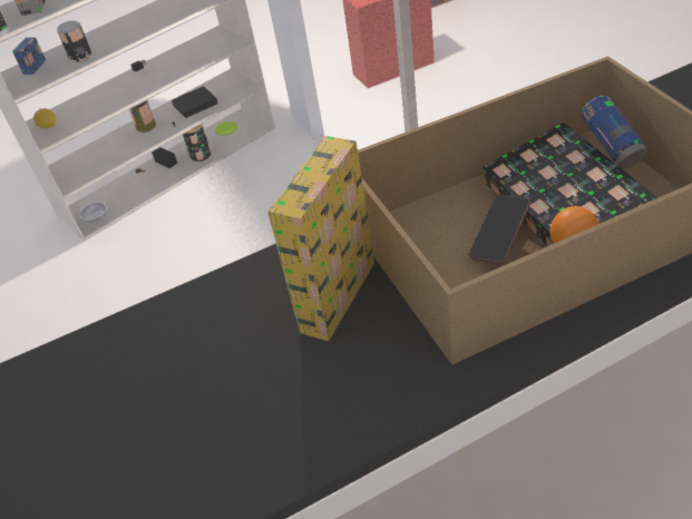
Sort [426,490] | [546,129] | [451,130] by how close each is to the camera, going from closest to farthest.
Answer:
1. [426,490]
2. [451,130]
3. [546,129]

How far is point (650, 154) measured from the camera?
1.508 m

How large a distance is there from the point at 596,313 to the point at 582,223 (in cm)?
15.9

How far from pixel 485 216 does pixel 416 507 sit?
0.864 metres

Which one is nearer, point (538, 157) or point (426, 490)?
point (426, 490)

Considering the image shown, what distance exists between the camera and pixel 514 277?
1.170 m

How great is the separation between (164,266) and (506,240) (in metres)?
1.492

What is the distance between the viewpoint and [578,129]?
5.296ft

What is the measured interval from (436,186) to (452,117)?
0.157m

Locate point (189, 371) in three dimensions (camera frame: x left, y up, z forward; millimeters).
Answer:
(265, -190, 1309)

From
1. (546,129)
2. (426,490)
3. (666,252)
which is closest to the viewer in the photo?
(426,490)

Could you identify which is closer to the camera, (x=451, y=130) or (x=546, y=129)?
(x=451, y=130)

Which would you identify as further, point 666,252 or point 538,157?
point 538,157

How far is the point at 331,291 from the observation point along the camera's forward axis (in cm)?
127.9

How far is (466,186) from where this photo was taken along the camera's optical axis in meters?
1.553

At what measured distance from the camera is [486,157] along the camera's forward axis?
1.549 m

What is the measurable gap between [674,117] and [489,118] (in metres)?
0.341

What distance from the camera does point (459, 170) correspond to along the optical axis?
1.541 metres

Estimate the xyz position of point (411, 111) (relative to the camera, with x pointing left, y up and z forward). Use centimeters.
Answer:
(-24.2, 54.4, 280.5)

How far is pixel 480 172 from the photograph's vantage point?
156.9cm

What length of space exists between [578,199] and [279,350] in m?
0.606

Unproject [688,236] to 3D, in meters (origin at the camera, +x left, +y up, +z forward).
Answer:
(-0.595, 0.040, 1.311)

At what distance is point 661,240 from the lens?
1.281 meters
